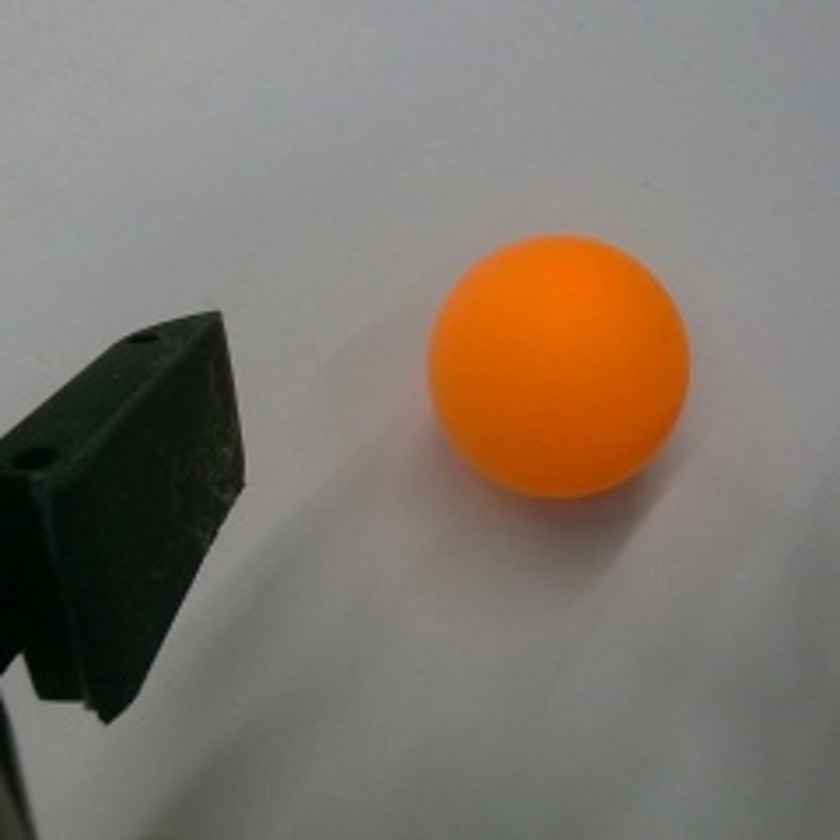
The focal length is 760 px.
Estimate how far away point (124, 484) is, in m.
0.074
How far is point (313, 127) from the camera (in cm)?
16.3
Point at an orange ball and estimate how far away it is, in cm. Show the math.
Position in the image: (561, 334)
Edges: (428, 365), (687, 365)
Size in the image = 687 - 428 = 259 px
Real size: about 3.7 cm
Depth = focal length * real size / size in the image = 760 * 3.7 / 259 = 10.9 cm
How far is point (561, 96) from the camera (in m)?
0.174
